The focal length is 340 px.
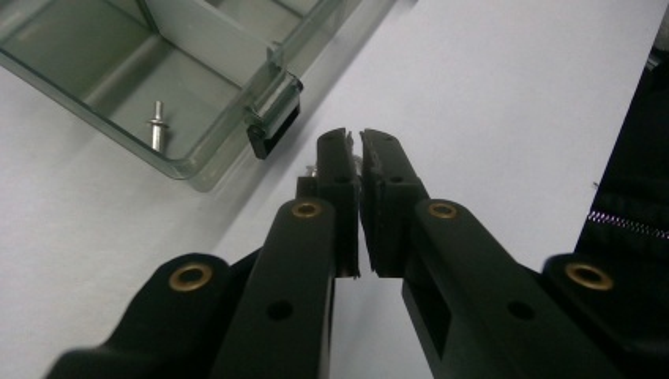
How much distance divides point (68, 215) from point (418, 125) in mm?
147

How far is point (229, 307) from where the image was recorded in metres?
0.061

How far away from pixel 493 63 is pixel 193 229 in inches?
6.46

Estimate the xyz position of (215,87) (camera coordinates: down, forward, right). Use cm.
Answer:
(-4.4, 14.8, -5.2)

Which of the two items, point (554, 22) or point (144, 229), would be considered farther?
point (554, 22)

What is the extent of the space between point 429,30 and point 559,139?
0.085 m

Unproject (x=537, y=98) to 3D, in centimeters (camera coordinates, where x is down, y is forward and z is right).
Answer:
(-4.7, 17.5, 10.4)

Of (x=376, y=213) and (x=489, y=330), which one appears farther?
(x=376, y=213)

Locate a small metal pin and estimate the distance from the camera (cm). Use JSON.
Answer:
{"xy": [156, 128], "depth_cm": 13.8}

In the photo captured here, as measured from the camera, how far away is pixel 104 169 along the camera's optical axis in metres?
0.132

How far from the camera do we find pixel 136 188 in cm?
13.2

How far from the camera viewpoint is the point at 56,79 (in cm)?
11.9

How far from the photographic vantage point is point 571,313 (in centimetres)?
5.5

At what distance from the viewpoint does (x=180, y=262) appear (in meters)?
0.064

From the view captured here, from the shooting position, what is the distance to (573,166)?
0.167m

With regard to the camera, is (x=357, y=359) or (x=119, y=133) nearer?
(x=119, y=133)

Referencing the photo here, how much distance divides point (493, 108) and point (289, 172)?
10.6 centimetres

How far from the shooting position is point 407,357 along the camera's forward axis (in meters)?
0.131
